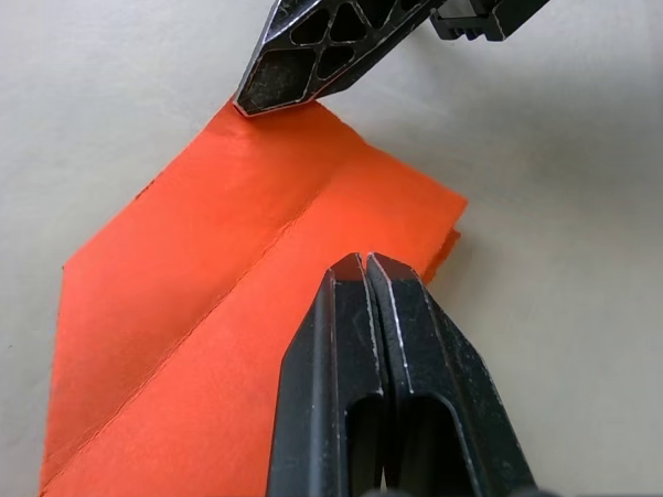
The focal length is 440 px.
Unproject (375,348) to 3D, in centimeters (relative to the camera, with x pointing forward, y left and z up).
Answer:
(6.4, -0.6, -1.5)

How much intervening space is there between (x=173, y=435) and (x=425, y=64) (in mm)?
160

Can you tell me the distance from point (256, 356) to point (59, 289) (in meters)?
0.056

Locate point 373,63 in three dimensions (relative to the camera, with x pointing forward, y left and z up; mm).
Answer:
(125, -12, 54)

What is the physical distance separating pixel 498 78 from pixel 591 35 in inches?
2.42

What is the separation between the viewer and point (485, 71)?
0.178 m

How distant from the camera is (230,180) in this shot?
0.126m

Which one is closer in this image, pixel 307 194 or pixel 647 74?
pixel 307 194

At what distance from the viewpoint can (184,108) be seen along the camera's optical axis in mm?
149

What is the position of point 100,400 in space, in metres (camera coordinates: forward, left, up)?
(0.096, 0.051, -0.034)

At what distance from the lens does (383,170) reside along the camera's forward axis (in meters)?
0.136

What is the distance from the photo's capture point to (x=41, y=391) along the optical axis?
96 mm

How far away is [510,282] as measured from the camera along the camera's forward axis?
0.428 ft

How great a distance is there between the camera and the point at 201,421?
0.300ft

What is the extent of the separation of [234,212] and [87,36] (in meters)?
0.110

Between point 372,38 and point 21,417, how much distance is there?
4.89 inches

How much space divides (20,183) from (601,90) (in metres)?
0.217

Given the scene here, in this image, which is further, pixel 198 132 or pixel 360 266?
pixel 198 132

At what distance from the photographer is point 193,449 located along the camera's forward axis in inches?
3.49

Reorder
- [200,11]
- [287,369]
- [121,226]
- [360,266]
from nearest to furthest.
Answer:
[287,369]
[360,266]
[121,226]
[200,11]

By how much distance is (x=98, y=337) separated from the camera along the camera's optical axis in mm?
102

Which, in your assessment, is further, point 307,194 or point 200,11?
point 200,11

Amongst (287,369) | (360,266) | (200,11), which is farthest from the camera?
(200,11)
